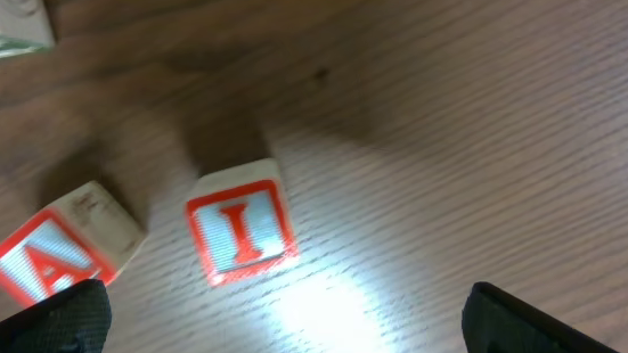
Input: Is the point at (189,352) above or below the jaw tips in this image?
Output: Below.
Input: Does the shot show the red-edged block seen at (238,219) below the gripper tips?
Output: No.
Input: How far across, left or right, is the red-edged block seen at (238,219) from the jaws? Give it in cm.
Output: 1.2 cm to the left.
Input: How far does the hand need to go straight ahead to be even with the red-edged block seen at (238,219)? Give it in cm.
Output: 2.2 cm.
